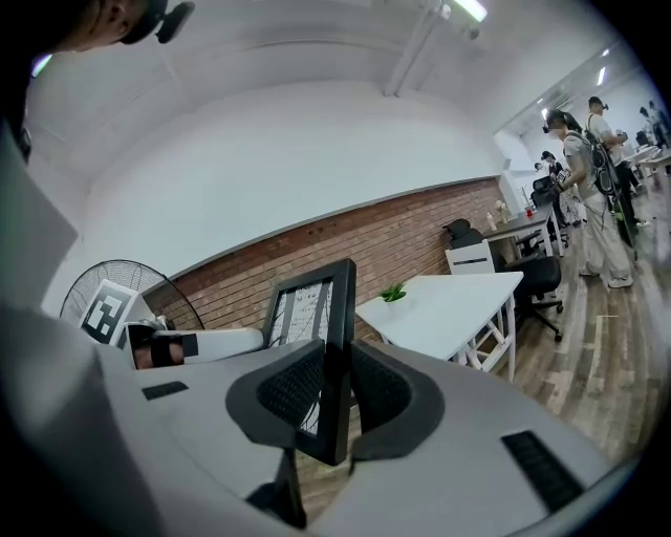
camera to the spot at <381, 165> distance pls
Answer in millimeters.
1162 millimeters
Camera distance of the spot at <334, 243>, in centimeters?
116.3 centimeters
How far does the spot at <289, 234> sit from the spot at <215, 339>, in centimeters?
106.1 centimeters
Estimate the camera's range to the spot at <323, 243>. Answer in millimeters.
1146 millimeters
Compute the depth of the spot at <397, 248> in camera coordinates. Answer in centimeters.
126.2 centimeters
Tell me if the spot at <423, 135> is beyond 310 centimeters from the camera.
no
